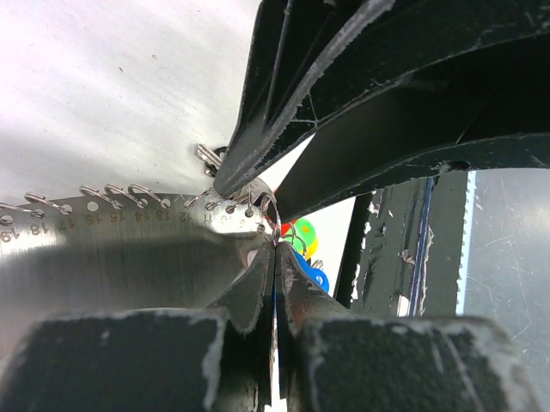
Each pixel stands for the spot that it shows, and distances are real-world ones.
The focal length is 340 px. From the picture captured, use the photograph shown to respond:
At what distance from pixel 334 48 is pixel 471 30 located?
2.7 cm

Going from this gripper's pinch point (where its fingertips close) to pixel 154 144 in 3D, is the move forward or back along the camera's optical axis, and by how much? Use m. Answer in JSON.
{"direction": "forward", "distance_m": 0.029}

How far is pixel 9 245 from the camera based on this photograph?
13.7 cm

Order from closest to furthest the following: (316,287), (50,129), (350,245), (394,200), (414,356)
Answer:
1. (414,356)
2. (316,287)
3. (50,129)
4. (350,245)
5. (394,200)

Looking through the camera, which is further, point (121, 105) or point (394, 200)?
point (394, 200)

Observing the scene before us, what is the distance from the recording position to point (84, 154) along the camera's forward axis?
0.525 ft

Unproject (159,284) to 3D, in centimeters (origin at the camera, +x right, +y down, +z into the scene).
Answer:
(-6.0, 3.9, 16.6)

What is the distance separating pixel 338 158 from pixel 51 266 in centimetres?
13.0

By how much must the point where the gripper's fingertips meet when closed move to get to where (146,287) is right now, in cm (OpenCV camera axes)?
(-6.3, 2.1, 1.3)

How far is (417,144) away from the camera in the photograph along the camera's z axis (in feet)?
0.332

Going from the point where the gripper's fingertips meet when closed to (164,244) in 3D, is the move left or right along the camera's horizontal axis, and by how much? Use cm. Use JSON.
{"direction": "left", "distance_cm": 5.6}

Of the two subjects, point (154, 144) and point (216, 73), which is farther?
point (216, 73)

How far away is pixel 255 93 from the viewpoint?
132 millimetres

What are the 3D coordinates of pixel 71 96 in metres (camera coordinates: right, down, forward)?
(-0.101, -0.053, 0.161)

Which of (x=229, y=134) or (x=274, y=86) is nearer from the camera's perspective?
(x=274, y=86)

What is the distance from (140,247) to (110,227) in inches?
0.65

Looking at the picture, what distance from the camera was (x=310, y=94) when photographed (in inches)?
3.48

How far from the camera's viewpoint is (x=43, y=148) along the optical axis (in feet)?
0.498

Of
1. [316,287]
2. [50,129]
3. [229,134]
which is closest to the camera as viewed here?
[316,287]

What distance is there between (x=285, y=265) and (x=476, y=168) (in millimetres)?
67

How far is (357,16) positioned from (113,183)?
0.141 metres

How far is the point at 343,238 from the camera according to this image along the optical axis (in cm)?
23.5

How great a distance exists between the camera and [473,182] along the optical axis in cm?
32.8

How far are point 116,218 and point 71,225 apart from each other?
0.019m

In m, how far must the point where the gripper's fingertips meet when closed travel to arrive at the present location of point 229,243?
0.037

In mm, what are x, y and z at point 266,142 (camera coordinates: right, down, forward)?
(-4, -20, 109)

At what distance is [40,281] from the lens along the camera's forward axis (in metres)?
0.142
